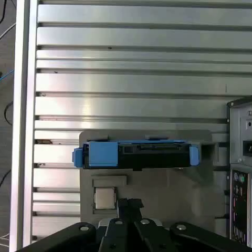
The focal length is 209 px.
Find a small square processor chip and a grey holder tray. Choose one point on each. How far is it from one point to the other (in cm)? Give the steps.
Small square processor chip: pixel (104, 198), depth: about 32.6 cm
Grey holder tray: pixel (168, 188), depth: about 33.7 cm
Difference across the image: about 10.3 cm
Depth difference = 33.7 - 32.6 = 1.1 cm
Straight-line distance = sqrt(difference across the image^2 + depth difference^2) = sqrt(10.3^2 + 1.1^2) = 10.4 cm
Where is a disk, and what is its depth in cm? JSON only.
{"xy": [134, 156], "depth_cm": 19.2}
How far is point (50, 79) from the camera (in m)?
0.352
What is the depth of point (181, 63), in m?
0.353
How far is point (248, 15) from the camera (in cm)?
35.5
